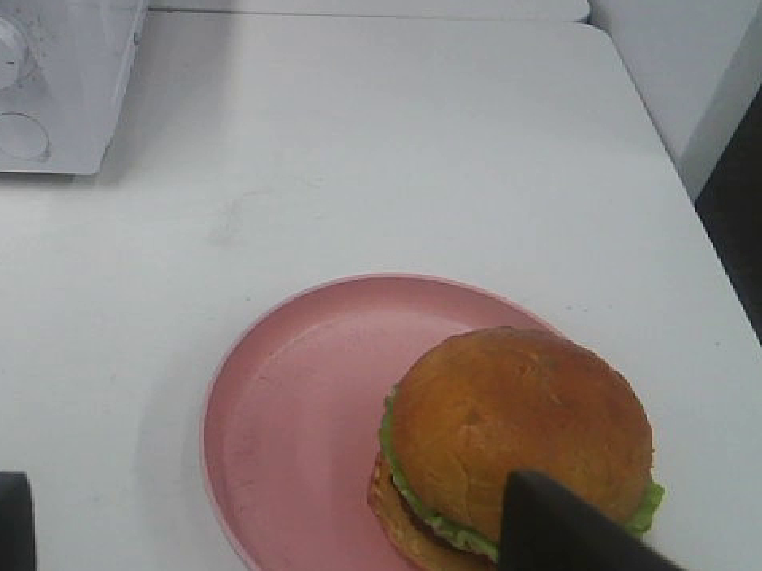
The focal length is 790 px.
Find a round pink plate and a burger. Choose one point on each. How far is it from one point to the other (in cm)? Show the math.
Round pink plate: at (285, 449), depth: about 40.3 cm
Burger: at (517, 438), depth: about 29.7 cm
Offset across the image: about 8.7 cm
Depth offset = 40.3 - 29.7 = 10.6 cm
Straight-line distance = sqrt(offset across the image^2 + depth offset^2) = sqrt(8.7^2 + 10.6^2) = 13.7 cm
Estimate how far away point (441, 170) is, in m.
0.557
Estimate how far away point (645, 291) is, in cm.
48.4
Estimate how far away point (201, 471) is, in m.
0.371
